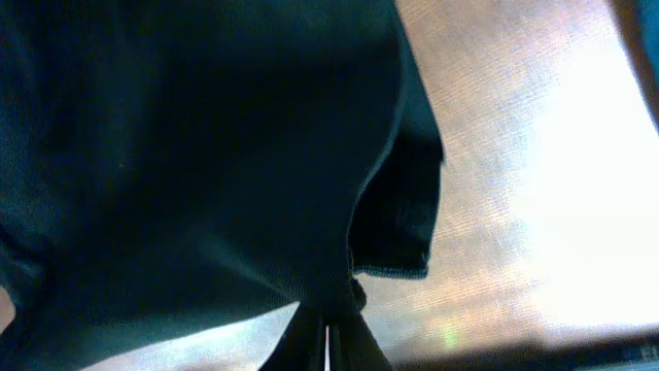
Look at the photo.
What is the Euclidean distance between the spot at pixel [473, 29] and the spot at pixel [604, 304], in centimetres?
about 23 centimetres

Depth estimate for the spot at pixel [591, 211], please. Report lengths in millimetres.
about 228 millimetres

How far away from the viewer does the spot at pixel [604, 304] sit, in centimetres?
about 25 centimetres

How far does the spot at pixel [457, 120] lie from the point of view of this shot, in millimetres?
about 231 millimetres

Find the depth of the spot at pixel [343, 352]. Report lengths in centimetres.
about 6 centimetres

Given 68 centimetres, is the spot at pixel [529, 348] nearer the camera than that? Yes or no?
yes

